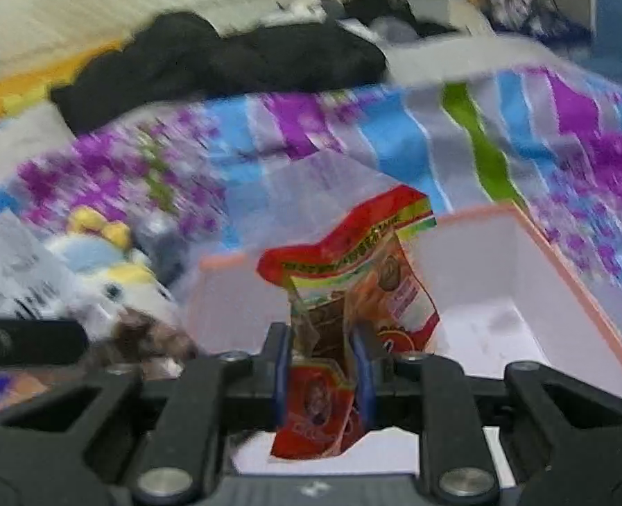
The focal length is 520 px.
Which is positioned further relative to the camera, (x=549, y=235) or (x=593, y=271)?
(x=549, y=235)

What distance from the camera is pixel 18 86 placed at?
1.629 metres

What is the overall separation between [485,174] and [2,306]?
0.659 meters

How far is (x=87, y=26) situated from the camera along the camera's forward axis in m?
1.705

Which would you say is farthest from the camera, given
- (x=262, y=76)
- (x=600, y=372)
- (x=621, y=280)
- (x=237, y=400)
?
(x=262, y=76)

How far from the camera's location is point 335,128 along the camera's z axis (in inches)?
28.72

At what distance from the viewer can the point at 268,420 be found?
92 mm

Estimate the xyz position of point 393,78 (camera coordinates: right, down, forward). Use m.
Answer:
(0.161, -0.337, 0.954)

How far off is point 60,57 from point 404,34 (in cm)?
134.6

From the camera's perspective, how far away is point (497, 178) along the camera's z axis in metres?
0.703

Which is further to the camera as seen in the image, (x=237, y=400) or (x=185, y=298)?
(x=185, y=298)

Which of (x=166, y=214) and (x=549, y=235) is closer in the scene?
(x=549, y=235)

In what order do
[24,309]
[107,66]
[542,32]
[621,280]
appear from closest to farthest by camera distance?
1. [24,309]
2. [621,280]
3. [107,66]
4. [542,32]

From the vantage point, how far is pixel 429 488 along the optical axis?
58mm

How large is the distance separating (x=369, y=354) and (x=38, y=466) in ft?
0.245

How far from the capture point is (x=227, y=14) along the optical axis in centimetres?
175.3

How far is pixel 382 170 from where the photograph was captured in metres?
0.711

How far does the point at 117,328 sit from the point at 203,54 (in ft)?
2.846

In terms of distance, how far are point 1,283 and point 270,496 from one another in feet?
0.615

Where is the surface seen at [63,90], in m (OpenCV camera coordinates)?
(-0.549, -0.348, 1.004)

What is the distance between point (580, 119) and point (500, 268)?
0.378 metres

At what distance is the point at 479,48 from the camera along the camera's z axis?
1022mm

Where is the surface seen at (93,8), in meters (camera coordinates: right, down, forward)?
(-0.833, -0.911, 1.676)
